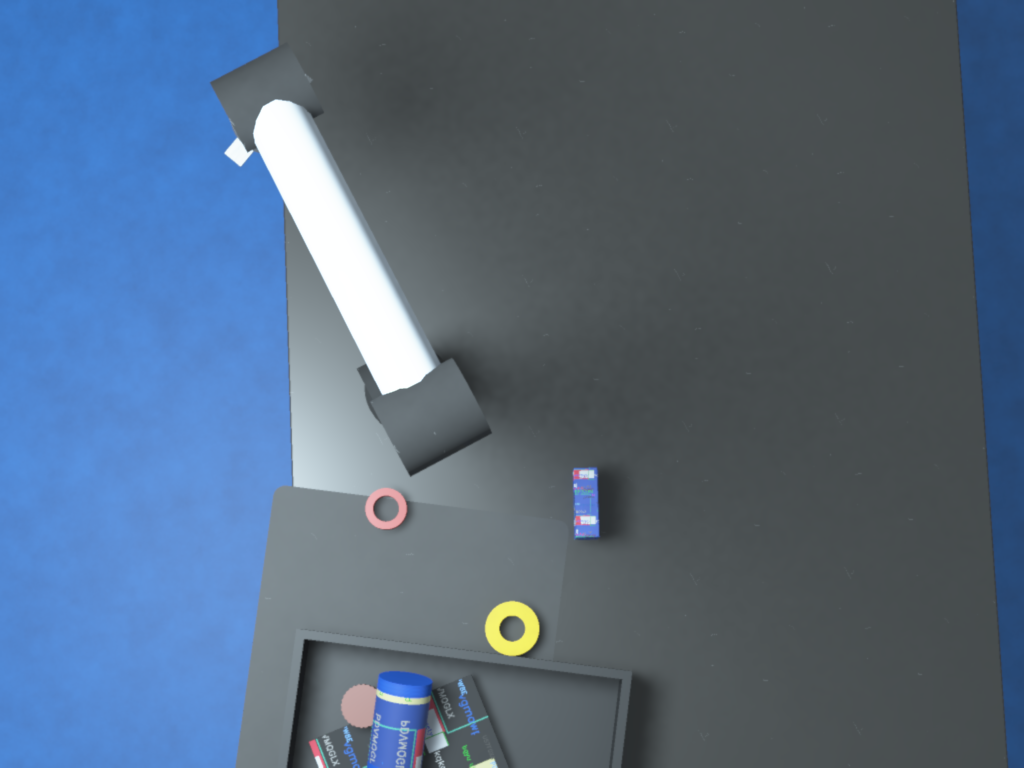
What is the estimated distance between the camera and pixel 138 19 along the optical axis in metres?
3.66

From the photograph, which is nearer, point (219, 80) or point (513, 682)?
point (219, 80)

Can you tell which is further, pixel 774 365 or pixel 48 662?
pixel 48 662

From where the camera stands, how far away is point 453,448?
212.1 centimetres

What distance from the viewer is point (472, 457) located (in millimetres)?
2727

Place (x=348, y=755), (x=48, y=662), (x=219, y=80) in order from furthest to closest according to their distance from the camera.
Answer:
1. (x=48, y=662)
2. (x=348, y=755)
3. (x=219, y=80)

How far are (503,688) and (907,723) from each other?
0.49 metres

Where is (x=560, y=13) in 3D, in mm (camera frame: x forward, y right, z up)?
(2792, 61, 465)

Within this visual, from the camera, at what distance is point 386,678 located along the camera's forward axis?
2.60 m

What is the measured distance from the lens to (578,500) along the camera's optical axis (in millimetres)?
2651

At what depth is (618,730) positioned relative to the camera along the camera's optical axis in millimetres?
2614

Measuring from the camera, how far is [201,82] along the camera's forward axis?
3649 millimetres

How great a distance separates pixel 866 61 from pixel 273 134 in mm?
888

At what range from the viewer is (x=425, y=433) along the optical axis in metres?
2.10

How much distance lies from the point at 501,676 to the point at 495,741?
3.14 inches

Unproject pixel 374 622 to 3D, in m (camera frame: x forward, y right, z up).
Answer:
(2.704, -0.167, -0.290)

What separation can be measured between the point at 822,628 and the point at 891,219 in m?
0.51

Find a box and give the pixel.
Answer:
[585,504]
